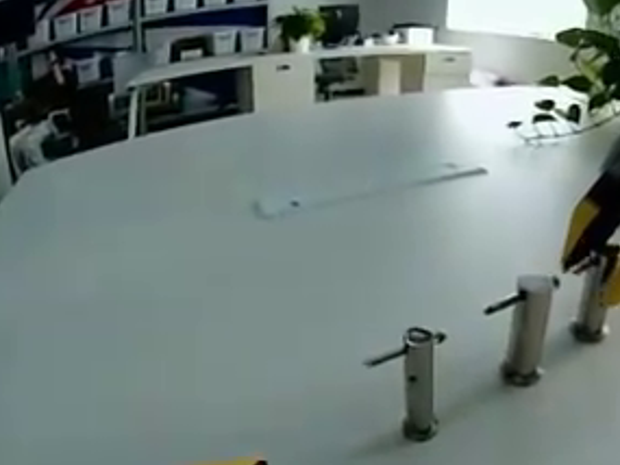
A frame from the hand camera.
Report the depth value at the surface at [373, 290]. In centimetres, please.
Its depth is about 34.4 cm.
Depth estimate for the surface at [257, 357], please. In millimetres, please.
About 292 mm from the camera.
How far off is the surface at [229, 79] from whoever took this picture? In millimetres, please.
Approximately 4736 mm.
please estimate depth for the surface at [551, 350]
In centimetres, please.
Close to 25.3 cm.
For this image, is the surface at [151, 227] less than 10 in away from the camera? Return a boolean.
False
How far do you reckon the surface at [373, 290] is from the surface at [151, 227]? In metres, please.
~0.290 m
